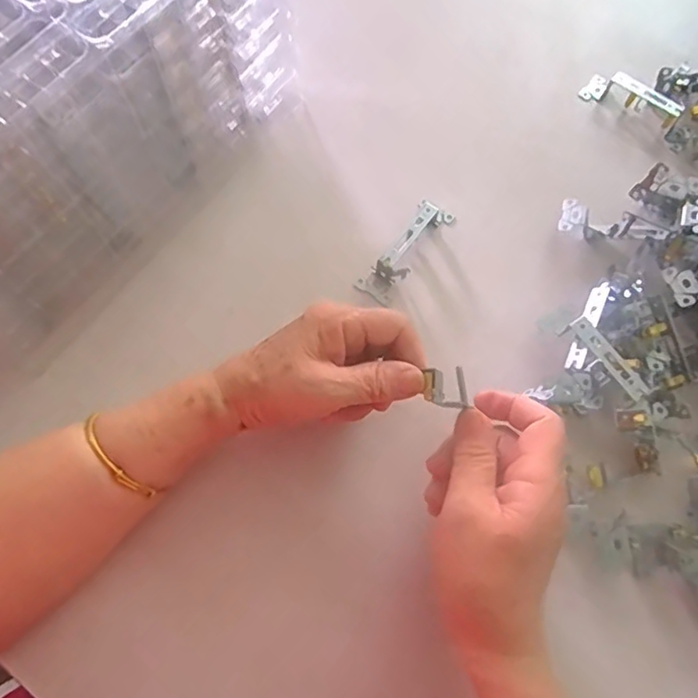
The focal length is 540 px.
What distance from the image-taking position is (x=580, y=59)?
21.56 inches

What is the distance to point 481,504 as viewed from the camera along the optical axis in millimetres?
287

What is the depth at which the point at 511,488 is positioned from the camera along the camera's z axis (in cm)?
29.7

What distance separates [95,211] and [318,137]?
0.210 meters

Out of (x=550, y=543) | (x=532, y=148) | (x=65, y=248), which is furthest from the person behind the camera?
(x=532, y=148)

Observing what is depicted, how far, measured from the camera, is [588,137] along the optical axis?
0.498m

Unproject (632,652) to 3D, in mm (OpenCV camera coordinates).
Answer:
(179, 192, 345)

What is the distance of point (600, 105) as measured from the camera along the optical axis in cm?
51.7

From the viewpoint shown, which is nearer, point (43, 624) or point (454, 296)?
point (43, 624)

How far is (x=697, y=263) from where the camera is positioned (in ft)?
1.361

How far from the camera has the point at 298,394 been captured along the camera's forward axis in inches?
12.44

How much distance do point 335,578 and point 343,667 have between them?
0.172ft

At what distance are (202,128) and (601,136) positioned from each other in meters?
0.354

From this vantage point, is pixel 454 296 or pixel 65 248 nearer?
pixel 65 248

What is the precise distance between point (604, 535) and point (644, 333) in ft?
0.484

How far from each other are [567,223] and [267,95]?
11.06 inches

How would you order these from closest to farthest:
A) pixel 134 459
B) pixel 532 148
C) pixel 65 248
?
pixel 134 459 < pixel 65 248 < pixel 532 148

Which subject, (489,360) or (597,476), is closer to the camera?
(597,476)

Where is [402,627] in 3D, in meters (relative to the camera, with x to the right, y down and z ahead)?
(0.034, 0.177, 0.347)

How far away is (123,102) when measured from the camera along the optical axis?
0.334 meters

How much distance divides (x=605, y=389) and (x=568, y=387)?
0.126ft

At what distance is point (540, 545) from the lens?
11.02 inches

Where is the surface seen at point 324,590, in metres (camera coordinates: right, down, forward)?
(-0.016, 0.160, 0.361)
